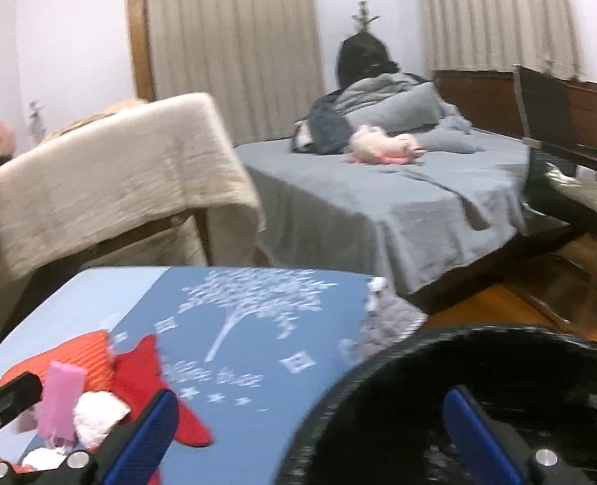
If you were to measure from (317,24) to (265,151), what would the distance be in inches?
65.13

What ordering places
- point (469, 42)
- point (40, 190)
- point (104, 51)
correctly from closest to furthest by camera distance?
point (40, 190)
point (104, 51)
point (469, 42)

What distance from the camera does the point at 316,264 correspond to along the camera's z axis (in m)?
1.192

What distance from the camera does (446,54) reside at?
2469mm

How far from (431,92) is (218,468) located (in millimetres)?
1725

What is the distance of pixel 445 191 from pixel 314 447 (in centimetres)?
91.0

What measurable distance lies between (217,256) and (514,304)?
3.556ft

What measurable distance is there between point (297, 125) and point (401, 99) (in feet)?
1.959

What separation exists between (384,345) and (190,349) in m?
0.254

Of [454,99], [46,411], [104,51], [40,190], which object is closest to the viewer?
[46,411]

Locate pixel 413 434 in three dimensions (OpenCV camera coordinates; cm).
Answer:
(11.3, 18.5, 26.7)

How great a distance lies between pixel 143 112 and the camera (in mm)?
640

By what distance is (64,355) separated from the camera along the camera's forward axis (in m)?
0.263

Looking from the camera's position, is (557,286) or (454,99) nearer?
(557,286)

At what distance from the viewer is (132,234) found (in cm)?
221.6

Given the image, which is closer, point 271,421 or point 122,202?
point 271,421

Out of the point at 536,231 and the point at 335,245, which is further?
the point at 536,231

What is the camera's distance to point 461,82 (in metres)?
2.454

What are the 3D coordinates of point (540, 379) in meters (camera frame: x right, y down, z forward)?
(0.247, 0.128, 0.245)

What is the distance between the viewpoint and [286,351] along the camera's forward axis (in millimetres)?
314

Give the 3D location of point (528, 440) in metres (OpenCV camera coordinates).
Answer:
(0.247, 0.199, 0.238)

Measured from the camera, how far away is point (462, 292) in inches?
43.46

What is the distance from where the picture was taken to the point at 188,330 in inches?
14.41
